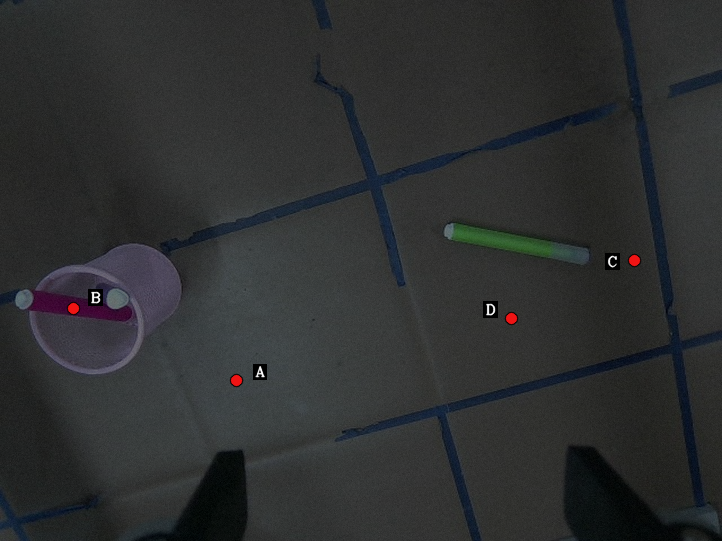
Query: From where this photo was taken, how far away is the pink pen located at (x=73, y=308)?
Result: 412 mm
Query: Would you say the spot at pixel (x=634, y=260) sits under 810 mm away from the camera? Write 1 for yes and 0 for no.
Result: 1
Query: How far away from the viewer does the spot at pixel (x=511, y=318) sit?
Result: 504 mm
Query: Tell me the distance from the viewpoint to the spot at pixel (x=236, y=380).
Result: 524 mm
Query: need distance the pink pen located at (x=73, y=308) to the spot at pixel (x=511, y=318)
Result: 383 mm
